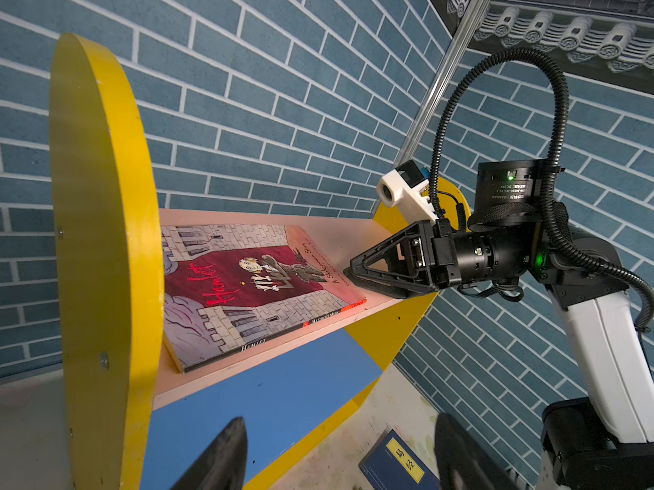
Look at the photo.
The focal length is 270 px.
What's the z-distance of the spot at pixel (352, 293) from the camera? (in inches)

Approximately 11.6 in

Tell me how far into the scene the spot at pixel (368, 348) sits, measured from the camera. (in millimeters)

Approximately 643 mm

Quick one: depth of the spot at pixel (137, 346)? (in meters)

Approximately 0.127 m

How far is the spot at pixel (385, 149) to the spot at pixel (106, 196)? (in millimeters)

Approximately 787 mm

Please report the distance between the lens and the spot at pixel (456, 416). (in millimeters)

Approximately 801 mm

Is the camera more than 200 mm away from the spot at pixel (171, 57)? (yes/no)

Yes

